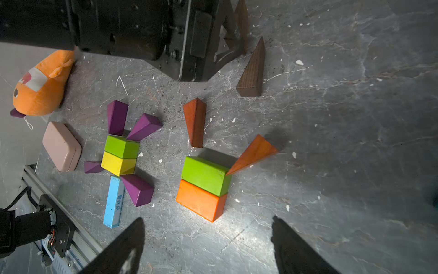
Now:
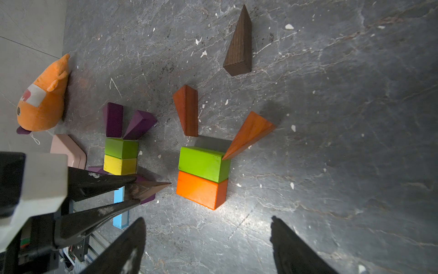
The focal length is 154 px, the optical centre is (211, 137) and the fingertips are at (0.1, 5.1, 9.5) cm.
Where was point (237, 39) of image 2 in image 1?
[252, 66]
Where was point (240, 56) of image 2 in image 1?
[253, 82]
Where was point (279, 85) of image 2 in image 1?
[284, 113]
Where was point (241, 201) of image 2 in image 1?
[238, 216]
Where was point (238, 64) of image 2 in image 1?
[251, 88]
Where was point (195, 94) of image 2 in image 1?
[204, 107]
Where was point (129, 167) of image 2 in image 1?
[128, 168]
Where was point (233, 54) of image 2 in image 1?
[247, 79]
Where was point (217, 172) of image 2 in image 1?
[219, 186]
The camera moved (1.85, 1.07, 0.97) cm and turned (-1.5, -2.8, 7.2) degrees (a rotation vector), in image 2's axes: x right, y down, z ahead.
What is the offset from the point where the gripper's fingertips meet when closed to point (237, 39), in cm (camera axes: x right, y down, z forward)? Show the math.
Same point in image 1: (252, 66)
Lens distortion: small, but non-square pixels can throw off triangulation
Estimated depth: about 17.1 cm
Right of the camera: about 3.0 cm
Down from the camera: about -10.1 cm
Offset = (right, down, depth) - fingertips = (3.0, -10.1, 17.1) - (0.1, 5.1, 9.5) = (2.9, -15.2, 7.6) cm
Between the fingers? no
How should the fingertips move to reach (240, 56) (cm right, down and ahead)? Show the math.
Same point in image 1: (253, 82)
Lens distortion: small, but non-square pixels can throw off triangulation
Estimated depth: about 16.8 cm
Right of the camera: about 3.3 cm
Down from the camera: about -8.2 cm
Offset = (right, down, depth) - fingertips = (3.3, -8.2, 16.8) - (0.1, 5.1, 9.5) = (3.2, -13.3, 7.3) cm
Between the fingers? no
